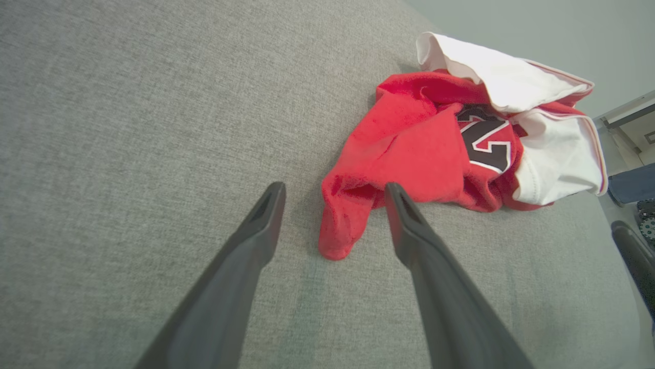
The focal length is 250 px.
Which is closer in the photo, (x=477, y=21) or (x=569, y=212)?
(x=569, y=212)

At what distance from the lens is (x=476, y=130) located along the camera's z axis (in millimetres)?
200

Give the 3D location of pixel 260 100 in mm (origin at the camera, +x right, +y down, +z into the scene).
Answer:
(-40, -47, 150)

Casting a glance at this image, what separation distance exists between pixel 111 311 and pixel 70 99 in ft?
0.31

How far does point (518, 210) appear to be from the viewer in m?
0.25

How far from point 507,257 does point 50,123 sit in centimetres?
31.3

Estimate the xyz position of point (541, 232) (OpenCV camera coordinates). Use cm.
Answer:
(22.8, 5.8, 25.9)

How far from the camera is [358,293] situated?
144 millimetres

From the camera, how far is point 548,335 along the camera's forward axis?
0.724 ft

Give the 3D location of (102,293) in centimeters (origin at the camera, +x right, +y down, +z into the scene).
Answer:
(-8.9, 4.6, 9.5)

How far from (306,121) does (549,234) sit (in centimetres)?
29.4

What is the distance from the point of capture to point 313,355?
0.13 metres

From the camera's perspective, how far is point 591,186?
0.702 feet

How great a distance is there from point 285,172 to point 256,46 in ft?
0.29

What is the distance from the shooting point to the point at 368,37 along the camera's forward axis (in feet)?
0.75

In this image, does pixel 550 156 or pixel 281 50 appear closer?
pixel 281 50

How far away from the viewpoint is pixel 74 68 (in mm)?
109

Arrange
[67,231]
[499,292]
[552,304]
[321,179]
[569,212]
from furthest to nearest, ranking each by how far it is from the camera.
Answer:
[569,212]
[552,304]
[499,292]
[321,179]
[67,231]

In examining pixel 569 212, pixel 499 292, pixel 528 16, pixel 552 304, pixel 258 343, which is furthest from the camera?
pixel 528 16

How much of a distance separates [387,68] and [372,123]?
0.09m

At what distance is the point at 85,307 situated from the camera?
0.09m

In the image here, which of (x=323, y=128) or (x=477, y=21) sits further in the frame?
(x=477, y=21)

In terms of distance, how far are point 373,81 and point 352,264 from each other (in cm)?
14.6
